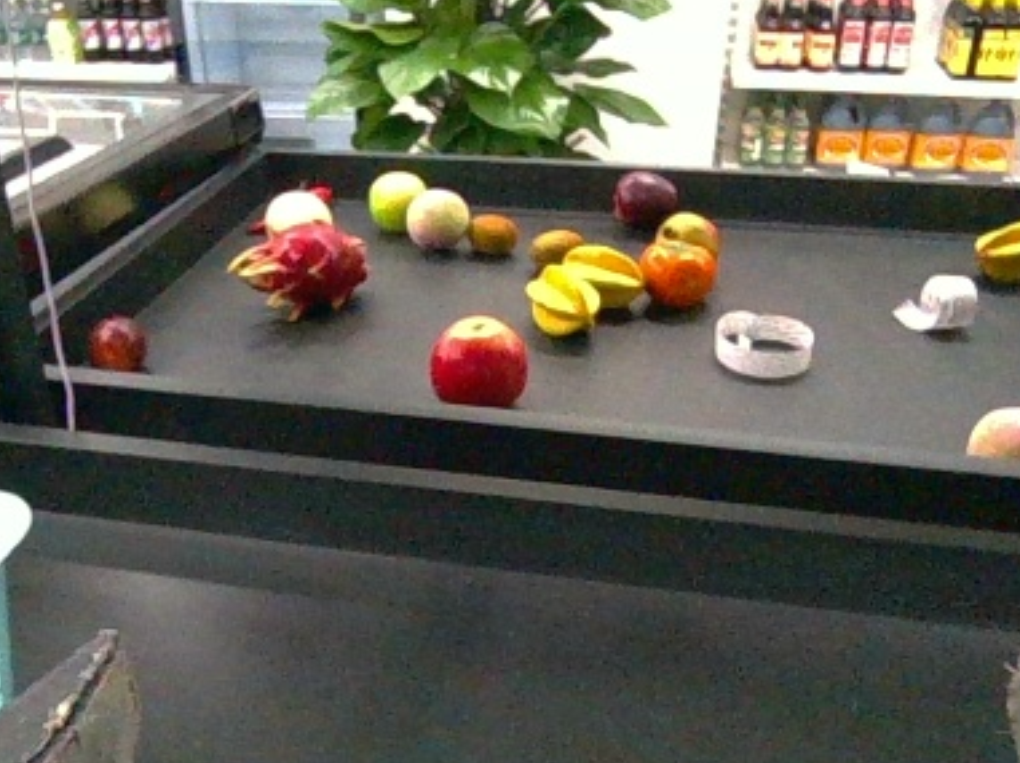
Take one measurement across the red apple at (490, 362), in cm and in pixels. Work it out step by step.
Physical size ≈ 9.5 cm
Opposite edges: (429, 362), (528, 362)
Apparent size = 528 − 429 = 99 px
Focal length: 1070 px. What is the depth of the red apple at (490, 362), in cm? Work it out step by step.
Distance from the camera = focal length × physical size ÷ apparent size = 1070 × 9.5 ÷ 99 = 102.7 cm
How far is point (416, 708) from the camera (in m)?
0.681
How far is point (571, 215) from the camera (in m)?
1.489
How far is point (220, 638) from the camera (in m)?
0.744
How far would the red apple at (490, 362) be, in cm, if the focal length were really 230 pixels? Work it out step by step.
Distance from the camera = focal length × physical size ÷ apparent size = 230 × 9.5 ÷ 99 = 22.1 cm
